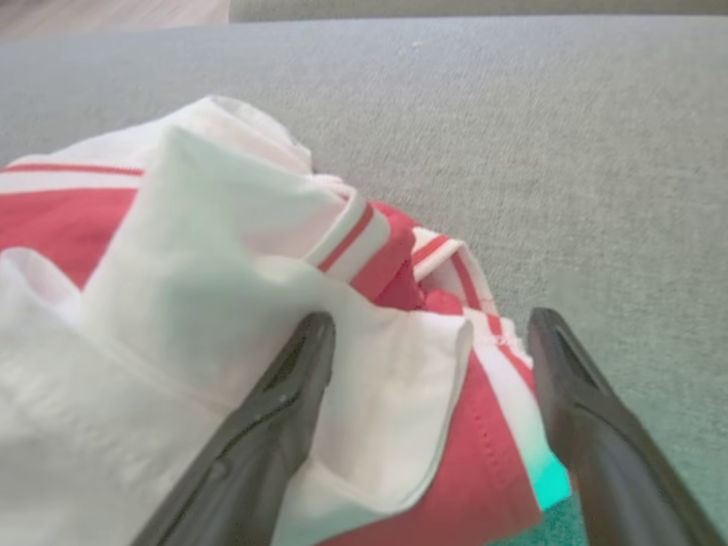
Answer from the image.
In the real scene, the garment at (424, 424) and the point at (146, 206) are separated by 2.6 in, point to point.
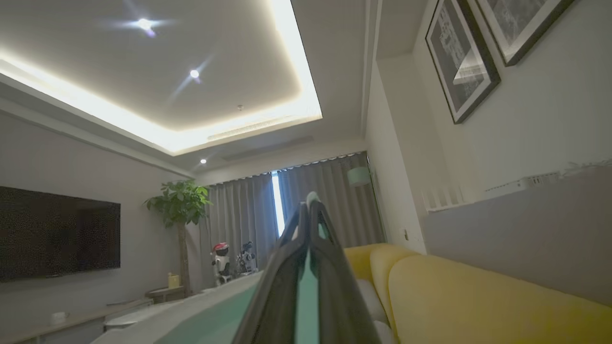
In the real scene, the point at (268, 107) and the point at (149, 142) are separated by 62.4 in, point to point.
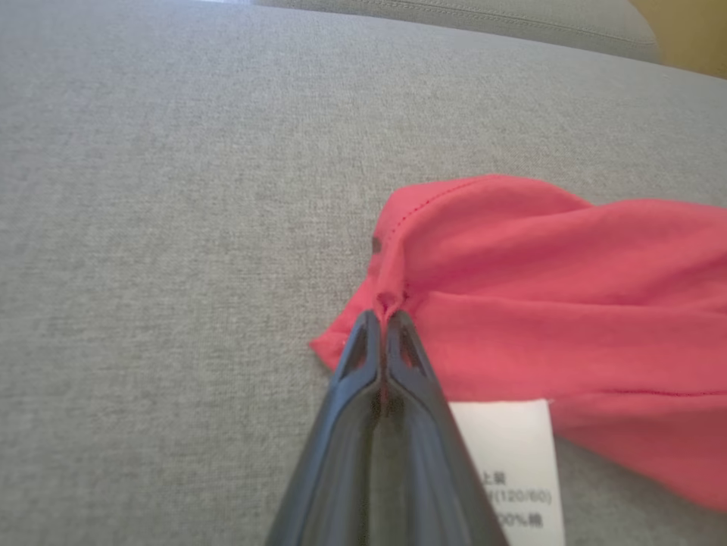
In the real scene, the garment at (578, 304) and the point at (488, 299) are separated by 1.0 in, point to point.
